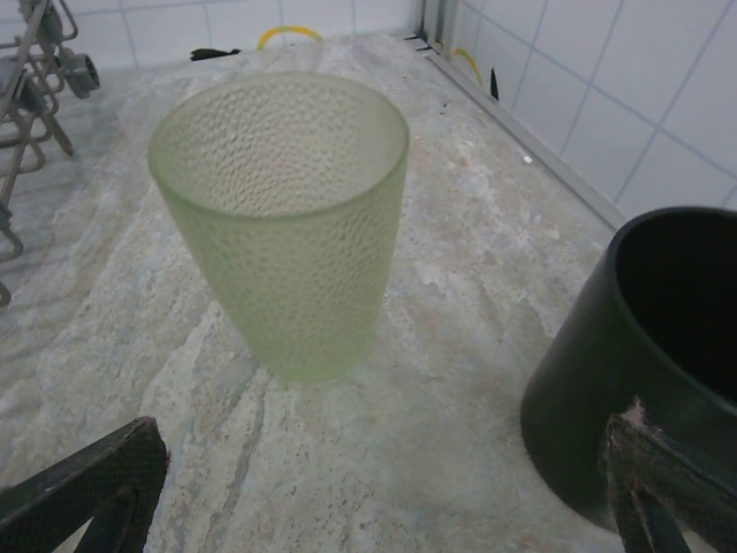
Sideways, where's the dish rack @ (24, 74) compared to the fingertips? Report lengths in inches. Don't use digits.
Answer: Left by seven inches
